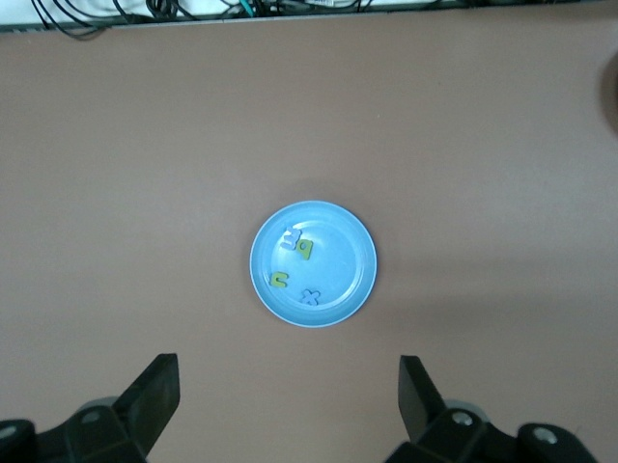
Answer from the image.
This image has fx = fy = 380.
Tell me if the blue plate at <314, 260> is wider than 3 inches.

Yes.

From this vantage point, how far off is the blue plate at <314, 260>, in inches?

24.0

